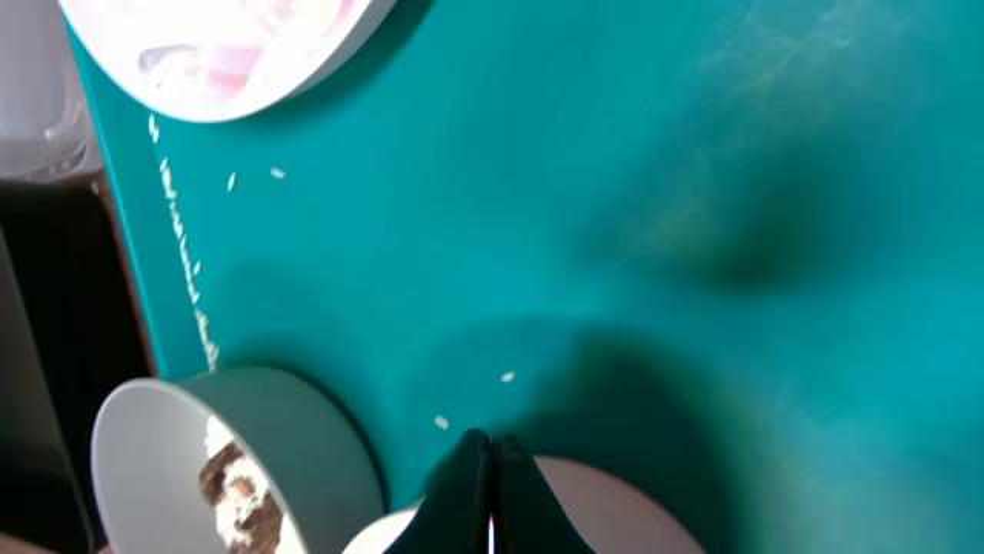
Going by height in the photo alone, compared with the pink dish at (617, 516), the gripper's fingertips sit higher.
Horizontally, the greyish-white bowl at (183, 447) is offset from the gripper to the left.
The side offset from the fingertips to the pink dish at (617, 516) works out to 34 millimetres right.
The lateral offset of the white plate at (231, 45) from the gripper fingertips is 88 millimetres left.
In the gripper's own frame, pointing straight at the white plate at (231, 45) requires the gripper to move up.
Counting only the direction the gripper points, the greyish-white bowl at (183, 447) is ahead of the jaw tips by 81 millimetres.
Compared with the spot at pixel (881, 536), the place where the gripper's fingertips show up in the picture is higher.
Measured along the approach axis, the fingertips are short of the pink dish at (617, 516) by 22 millimetres.
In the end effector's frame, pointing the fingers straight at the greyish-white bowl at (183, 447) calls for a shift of 127 millimetres left and 80 millimetres down.
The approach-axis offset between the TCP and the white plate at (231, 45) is 114 millimetres.
